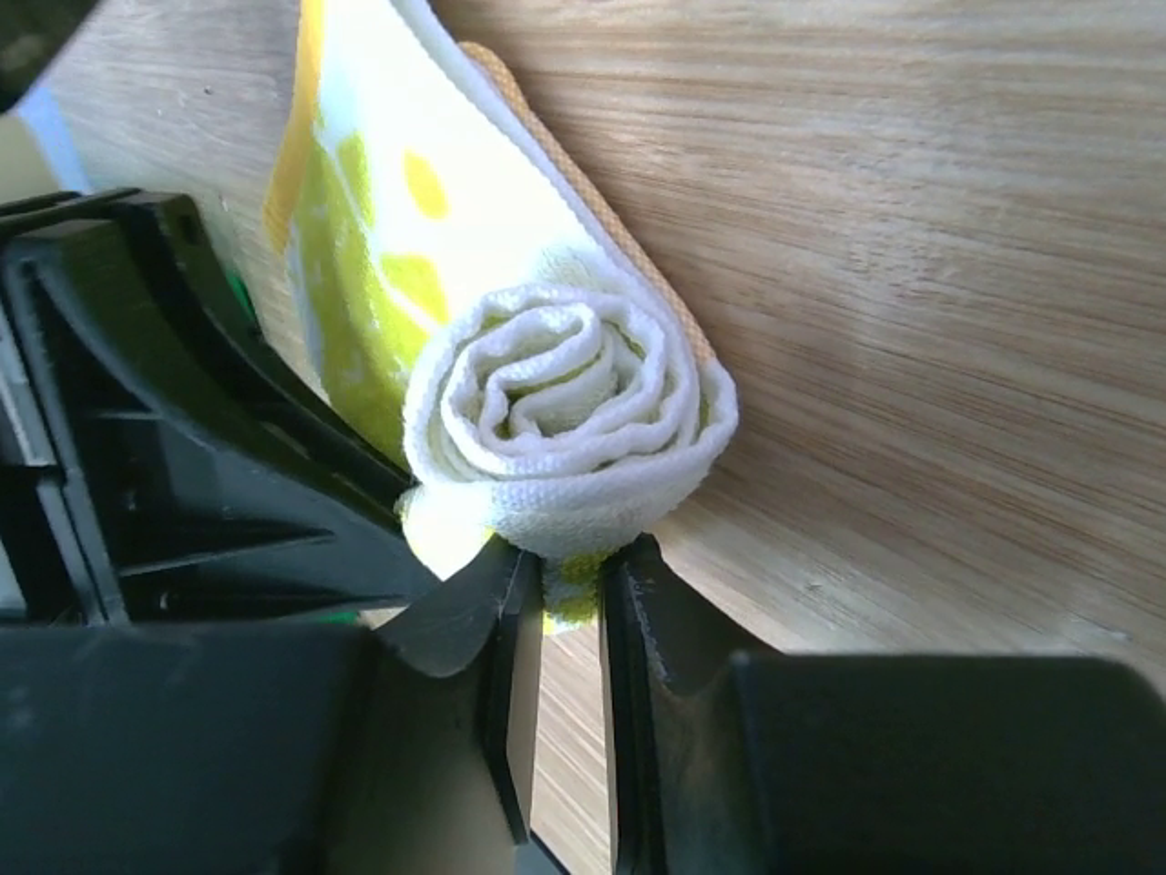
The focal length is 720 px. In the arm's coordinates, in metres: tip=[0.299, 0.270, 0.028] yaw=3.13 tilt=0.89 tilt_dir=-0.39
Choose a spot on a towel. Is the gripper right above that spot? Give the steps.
Towel: at (500, 338)
Where the gripper would land: (630, 490)
Error right in the image ≈ 0.001 m
Error up in the image ≈ 0.047 m
Image right, in the arm's axes = (cos(yaw), sin(yaw)) = (cos(3.13), sin(3.13)) = (-1.000, 0.012)
Image up, in the arm's axes = (-sin(yaw), cos(yaw)) = (-0.012, -1.000)
Move = error right * image right + error up * image up = 0.001 * (-1.000, 0.012) + 0.047 * (-0.012, -1.000) = (-0.002, -0.047) m
Goal = tip + move = (0.299, 0.270) + (-0.002, -0.047) = (0.297, 0.223) m
Distance to move = sqrt((-0.002)^2 + (-0.047)^2) = 0.047 m
Lined up (within 0.02 m)? 0.047 >= 0.02, so no
